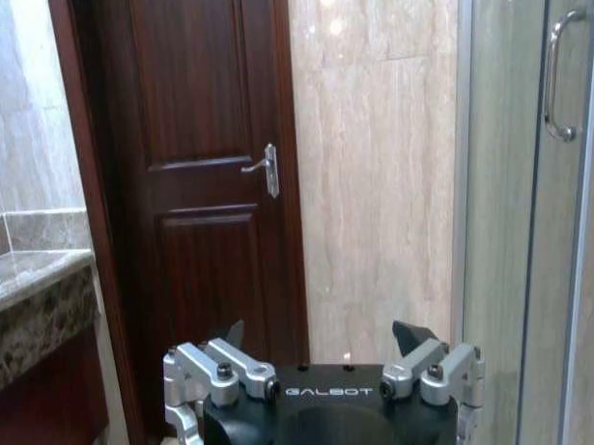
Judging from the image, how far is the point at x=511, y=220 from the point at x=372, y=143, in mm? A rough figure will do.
~412mm.
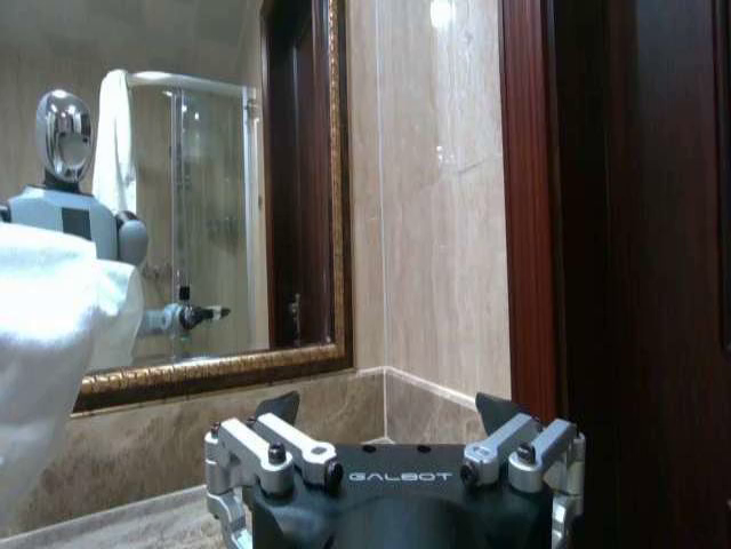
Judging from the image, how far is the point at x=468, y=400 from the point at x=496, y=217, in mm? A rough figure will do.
~214mm.
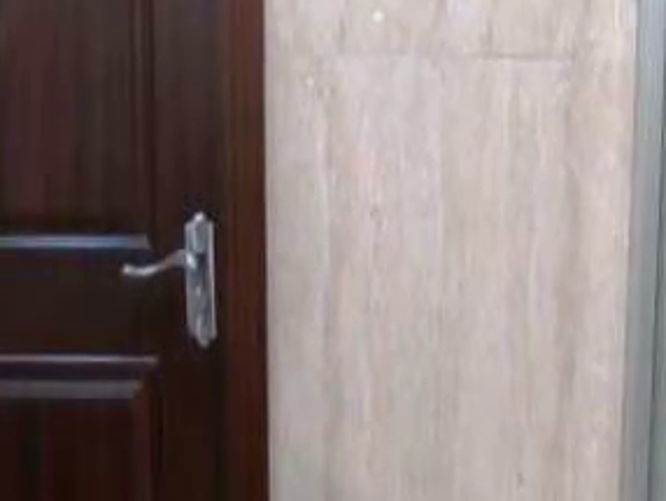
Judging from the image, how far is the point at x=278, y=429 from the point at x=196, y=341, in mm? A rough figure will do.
~176mm.
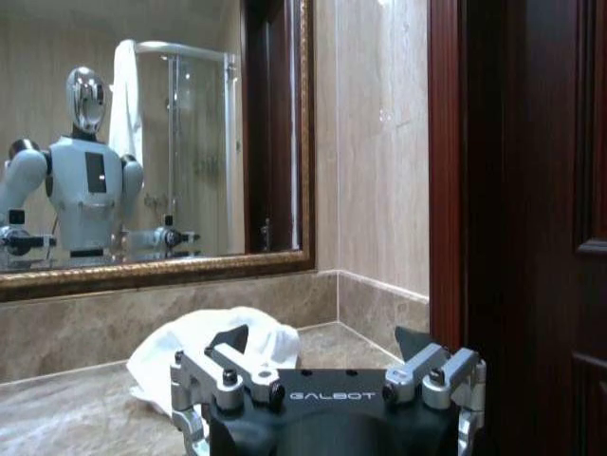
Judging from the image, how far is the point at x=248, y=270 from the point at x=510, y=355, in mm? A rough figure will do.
~580mm.
